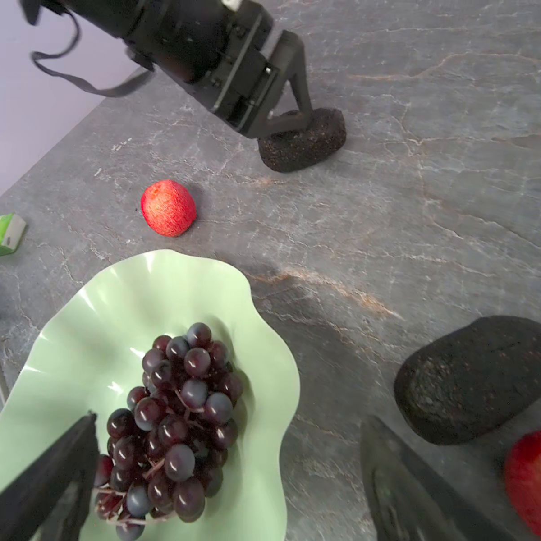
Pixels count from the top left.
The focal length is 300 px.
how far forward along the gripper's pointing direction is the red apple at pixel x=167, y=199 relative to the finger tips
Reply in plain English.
The approach depth from the fingertips to the red apple at pixel x=167, y=199 is about 24.1 centimeters.
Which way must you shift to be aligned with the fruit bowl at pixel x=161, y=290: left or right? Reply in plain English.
To grasp the fruit bowl at pixel x=161, y=290, the jaws have to slide left.
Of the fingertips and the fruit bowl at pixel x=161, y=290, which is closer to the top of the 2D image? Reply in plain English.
The fruit bowl at pixel x=161, y=290 is nearer the top of the 2D image than the fingertips.
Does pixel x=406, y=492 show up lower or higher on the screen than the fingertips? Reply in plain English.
In the picture, pixel x=406, y=492 appears lower than the fingertips.
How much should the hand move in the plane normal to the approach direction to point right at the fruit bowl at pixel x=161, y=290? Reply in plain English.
In gripper coordinates, pointing the fingers straight at the fruit bowl at pixel x=161, y=290 calls for a shift of 5.3 centimeters left and 5.2 centimeters down.
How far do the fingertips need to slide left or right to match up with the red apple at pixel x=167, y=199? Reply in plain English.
The side offset from the fingertips to the red apple at pixel x=167, y=199 works out to 5.6 centimeters left.
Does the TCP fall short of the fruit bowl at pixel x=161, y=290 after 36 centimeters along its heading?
no
